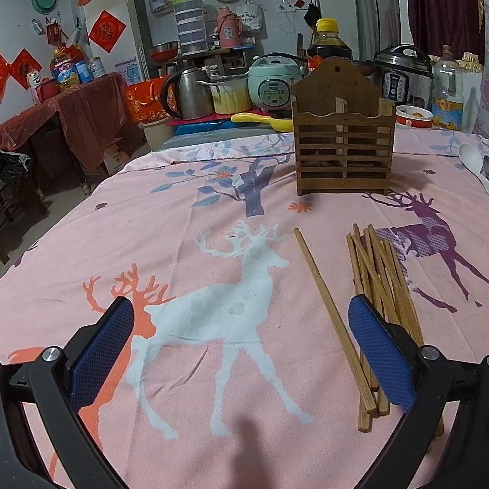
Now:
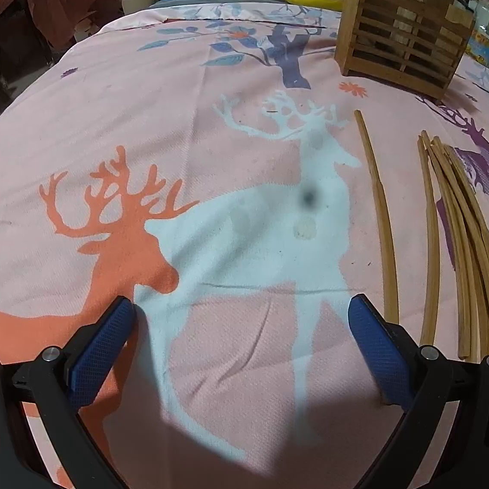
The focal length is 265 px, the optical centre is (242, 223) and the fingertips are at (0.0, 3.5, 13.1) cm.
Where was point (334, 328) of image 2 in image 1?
[246, 364]
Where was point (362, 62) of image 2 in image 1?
[310, 181]
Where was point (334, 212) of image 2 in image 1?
[259, 298]
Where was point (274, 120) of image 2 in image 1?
[231, 243]
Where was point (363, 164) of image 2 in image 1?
[292, 262]
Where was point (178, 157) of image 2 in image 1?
[168, 271]
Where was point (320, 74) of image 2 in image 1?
[278, 200]
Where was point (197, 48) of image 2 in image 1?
[190, 191]
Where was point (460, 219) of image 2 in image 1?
[376, 286]
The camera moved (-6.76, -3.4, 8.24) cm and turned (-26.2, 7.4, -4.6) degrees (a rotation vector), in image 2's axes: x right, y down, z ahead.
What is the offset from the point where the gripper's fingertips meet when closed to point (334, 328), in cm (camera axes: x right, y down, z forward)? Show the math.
In image 1: (246, 364)
Lens distortion: large, but it has little effect on this depth
Without the rotation = (246, 364) rotated by (26.2, -7.4, 4.6) degrees = (207, 230)
Shift in x = 207 - 334 = -127 px
Pixels from centre = 207 - 242 = -35 px
Depth = (focal length * move right - pixels from centre * move ahead) / shift = (265 * (-6.76) - (-35) * 8.24) / (-127) = (-1791.4 - (-288.4)) / (-127) = -1503 / (-127) = 11.8 cm
Right of the camera ~ 4.5 cm
Down from the camera ~ 5.2 cm
Offset = (right, down, depth) - fingertips = (4.5, 5.2, 11.8) - (0.0, 3.5, 13.1) = (4.5, 1.7, -1.3) cm
Would the fingertips close on that exact spot? maybe
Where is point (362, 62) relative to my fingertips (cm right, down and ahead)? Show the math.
In image 1: (310, 181)
Lens distortion: too large to triangulate
Depth by eye ~ 22.7 cm
Right of the camera ~ 12.9 cm
Down from the camera ~ -17.5 cm
Offset = (right, down, depth) - fingertips = (12.9, -17.5, 22.7) - (0.0, 3.5, 13.1) = (12.9, -21.0, 9.6) cm
Would the fingertips close on that exact spot? no
